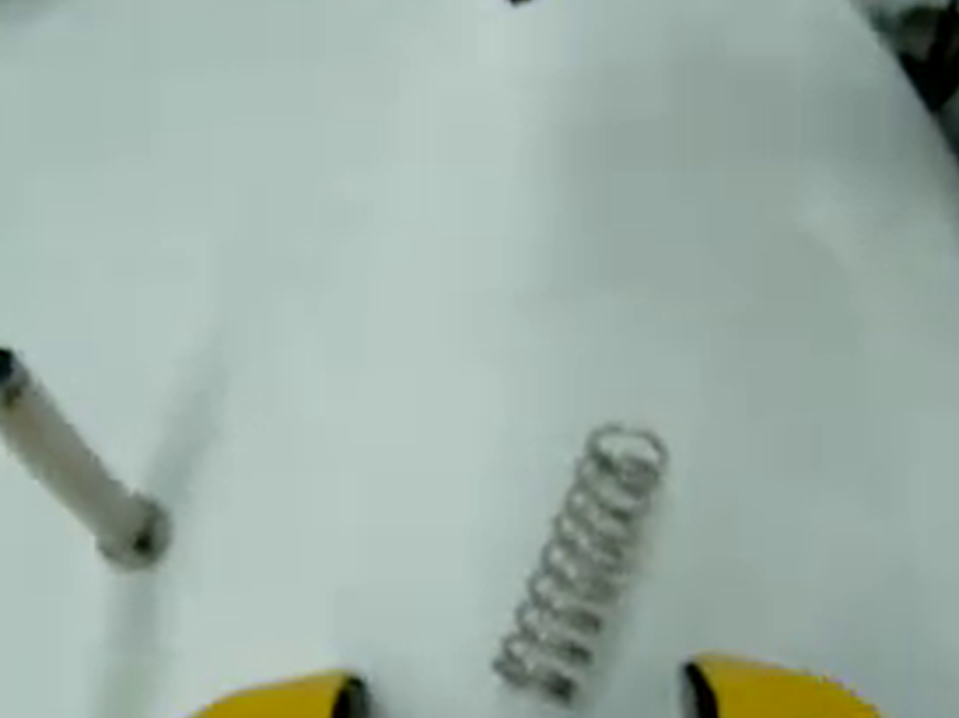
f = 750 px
To grasp the spring seen at (582, 565), what opening width is needed?
Approximately 0.016 meters
Where along the depth axis is the spring seen at (582, 565), counting from the camera?
Approximately 0.132 meters
